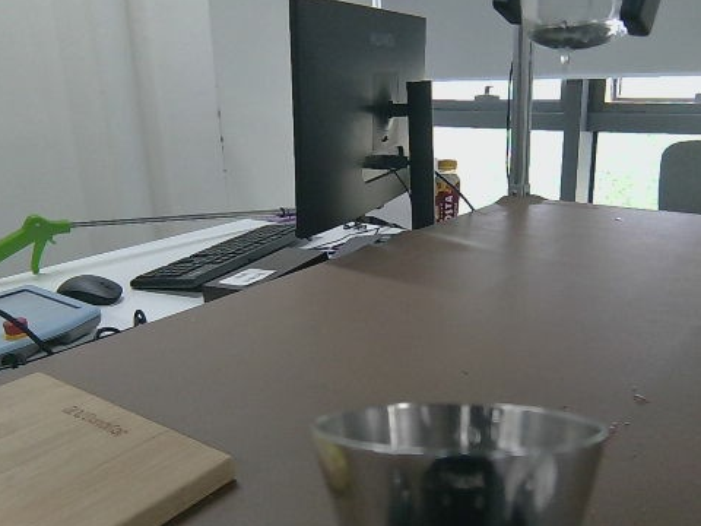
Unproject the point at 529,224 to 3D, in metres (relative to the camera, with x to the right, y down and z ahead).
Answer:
(0.300, -0.065, 1.128)

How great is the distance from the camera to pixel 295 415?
1.715ft

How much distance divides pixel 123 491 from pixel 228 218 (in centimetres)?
131.4

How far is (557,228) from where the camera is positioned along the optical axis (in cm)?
108.8

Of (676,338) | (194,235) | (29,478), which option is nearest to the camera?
(29,478)

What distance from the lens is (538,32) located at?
307 mm

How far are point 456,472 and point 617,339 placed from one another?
21.73 inches

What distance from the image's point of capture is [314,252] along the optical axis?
1144 mm

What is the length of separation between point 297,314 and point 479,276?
25.2 centimetres

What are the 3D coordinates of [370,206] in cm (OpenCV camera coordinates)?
(3.3, -9.3, 113.7)

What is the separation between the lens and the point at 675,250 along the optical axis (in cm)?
93.5

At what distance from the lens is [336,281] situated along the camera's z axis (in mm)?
859

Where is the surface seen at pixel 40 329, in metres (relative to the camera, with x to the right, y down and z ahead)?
(-0.421, 0.091, 0.944)

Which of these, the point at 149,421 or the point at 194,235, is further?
the point at 194,235

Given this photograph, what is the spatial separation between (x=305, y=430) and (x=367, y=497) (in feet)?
1.192

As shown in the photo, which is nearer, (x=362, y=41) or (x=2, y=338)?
(x=2, y=338)

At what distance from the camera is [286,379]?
23.03 inches

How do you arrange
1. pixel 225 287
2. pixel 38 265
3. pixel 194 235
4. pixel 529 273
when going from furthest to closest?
pixel 194 235, pixel 38 265, pixel 225 287, pixel 529 273

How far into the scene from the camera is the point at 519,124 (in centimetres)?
130.1

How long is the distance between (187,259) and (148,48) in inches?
57.03

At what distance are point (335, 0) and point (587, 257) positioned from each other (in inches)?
19.52

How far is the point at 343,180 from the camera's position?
3.398 feet

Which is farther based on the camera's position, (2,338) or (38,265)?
(38,265)
